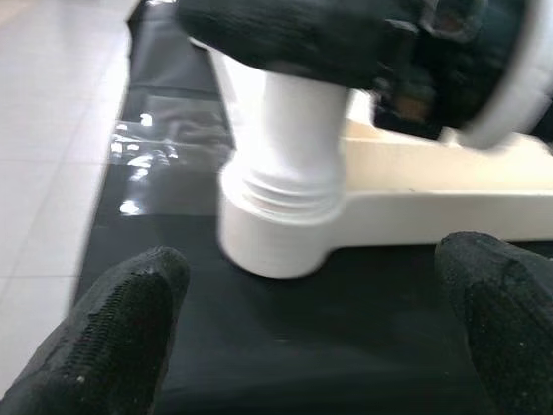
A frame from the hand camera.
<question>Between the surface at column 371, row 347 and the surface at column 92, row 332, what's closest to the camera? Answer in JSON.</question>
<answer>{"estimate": "surface at column 92, row 332"}</answer>
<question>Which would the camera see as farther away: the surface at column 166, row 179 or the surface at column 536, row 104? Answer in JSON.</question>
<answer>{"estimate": "surface at column 166, row 179"}</answer>
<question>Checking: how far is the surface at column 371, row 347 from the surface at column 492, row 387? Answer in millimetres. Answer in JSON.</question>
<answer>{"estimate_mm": 92}</answer>
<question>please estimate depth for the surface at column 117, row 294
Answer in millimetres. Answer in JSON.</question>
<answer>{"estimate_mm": 72}</answer>
